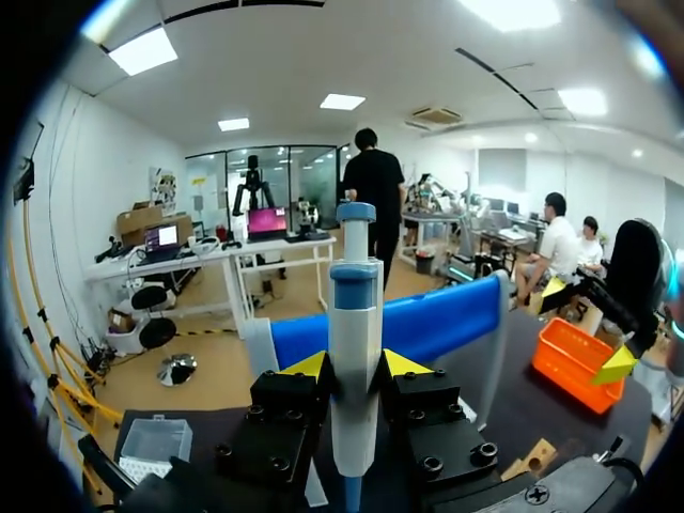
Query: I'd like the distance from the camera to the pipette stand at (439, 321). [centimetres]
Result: 20.5 centimetres
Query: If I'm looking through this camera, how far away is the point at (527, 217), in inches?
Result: 160.0 inches
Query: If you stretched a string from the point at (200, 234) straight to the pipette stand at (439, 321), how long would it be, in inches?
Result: 180.3 inches
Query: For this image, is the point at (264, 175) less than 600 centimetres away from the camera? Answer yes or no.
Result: yes
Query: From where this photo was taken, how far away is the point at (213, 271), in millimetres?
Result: 3087 millimetres
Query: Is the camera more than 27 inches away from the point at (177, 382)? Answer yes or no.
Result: yes
